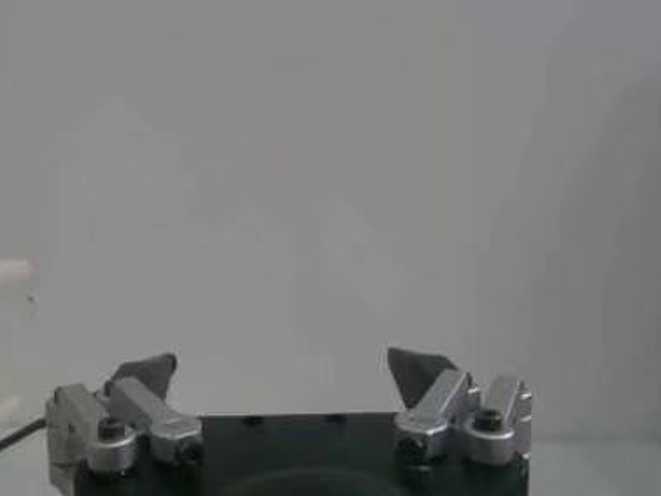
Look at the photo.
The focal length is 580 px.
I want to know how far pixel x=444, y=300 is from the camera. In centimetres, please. 59.1cm
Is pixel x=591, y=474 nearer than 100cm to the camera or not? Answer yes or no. yes
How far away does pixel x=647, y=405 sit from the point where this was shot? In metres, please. 0.625m
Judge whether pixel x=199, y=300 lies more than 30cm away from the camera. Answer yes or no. yes
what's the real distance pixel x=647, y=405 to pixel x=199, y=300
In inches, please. 18.4in
